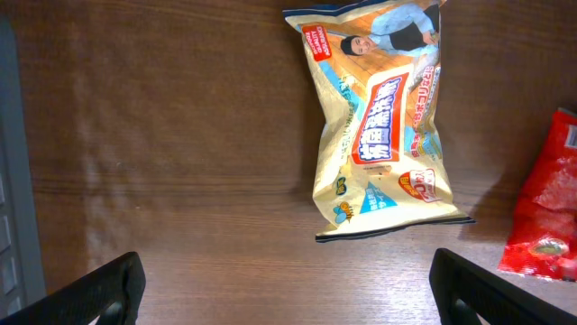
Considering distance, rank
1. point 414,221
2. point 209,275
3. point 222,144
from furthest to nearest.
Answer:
point 209,275, point 222,144, point 414,221

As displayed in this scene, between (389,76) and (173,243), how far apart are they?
0.252 m

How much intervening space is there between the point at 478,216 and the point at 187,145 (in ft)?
1.005

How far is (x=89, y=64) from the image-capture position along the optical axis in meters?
0.254

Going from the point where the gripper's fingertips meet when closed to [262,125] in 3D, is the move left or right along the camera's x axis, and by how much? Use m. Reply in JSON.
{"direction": "left", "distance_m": 0.024}

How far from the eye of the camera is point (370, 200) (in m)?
0.249

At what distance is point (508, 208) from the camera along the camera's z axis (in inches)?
12.12

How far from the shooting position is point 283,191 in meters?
0.289

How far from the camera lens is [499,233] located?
31.3 cm

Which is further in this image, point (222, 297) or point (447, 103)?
point (222, 297)

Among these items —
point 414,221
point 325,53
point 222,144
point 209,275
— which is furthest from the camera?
point 209,275

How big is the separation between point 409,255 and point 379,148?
0.134 meters

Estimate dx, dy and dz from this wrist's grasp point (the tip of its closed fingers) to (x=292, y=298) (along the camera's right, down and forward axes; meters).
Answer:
(0.004, 0.112, 0.219)

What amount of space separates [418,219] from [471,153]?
0.101 m

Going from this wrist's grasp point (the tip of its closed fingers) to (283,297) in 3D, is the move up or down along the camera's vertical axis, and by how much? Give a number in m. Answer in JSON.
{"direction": "down", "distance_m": 0.110}

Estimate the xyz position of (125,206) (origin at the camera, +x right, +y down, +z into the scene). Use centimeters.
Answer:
(-15.9, 4.2, 28.2)

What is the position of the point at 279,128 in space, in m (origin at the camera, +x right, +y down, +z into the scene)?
(-0.009, -0.033, 0.276)

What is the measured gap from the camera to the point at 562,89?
0.931 ft

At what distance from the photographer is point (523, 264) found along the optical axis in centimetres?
29.7

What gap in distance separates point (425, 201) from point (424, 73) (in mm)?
107

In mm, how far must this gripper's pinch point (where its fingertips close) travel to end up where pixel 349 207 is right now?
165

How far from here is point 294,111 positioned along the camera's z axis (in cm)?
27.3

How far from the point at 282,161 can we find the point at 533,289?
324mm

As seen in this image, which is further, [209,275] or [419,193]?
[209,275]

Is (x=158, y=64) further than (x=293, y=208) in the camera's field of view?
No

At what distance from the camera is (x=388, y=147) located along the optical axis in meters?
0.257

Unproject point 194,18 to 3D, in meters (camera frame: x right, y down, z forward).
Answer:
(-0.083, -0.125, 0.251)
